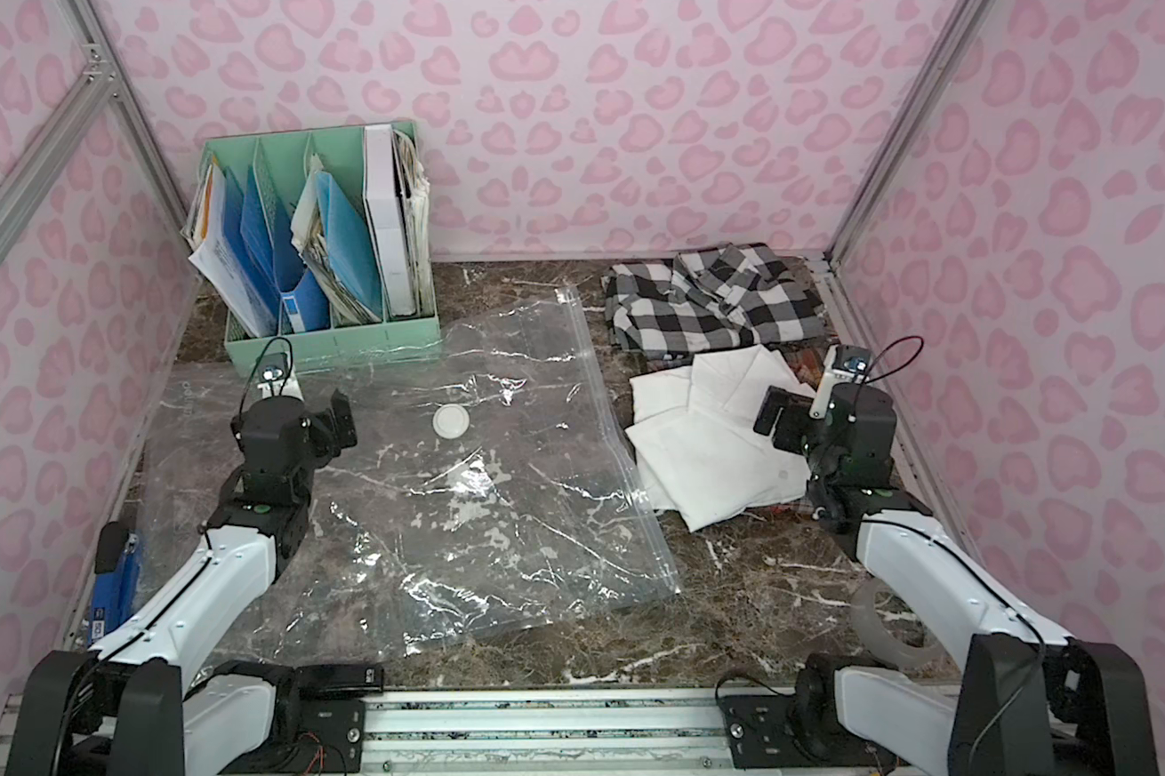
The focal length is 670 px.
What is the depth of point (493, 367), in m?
1.081
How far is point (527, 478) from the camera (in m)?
0.959
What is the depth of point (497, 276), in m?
1.212
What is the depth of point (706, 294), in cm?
112.5
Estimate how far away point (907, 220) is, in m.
1.083
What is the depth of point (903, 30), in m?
0.947
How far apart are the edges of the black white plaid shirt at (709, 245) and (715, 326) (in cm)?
16.8
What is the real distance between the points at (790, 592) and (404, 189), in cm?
74.7
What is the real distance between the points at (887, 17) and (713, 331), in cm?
50.9
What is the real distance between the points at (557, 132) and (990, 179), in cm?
61.1
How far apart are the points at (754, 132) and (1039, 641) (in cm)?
82.2
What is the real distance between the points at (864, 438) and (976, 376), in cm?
42.9
